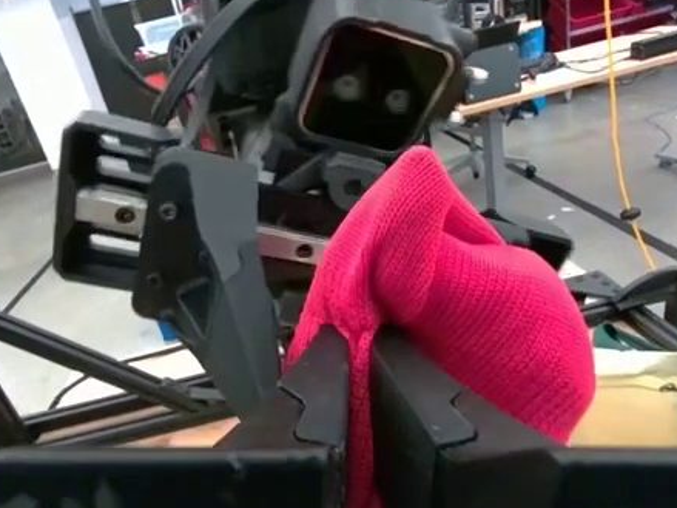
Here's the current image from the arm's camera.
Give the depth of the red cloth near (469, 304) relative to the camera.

4.0 inches

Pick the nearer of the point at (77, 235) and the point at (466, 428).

The point at (466, 428)

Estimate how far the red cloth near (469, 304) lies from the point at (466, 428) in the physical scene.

1.7 inches

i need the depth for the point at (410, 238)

3.8 inches

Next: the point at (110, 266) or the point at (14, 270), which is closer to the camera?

The point at (110, 266)

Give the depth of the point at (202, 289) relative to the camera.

5.7 inches

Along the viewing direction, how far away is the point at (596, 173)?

120.8 inches

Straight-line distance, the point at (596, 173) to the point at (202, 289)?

132.0 inches

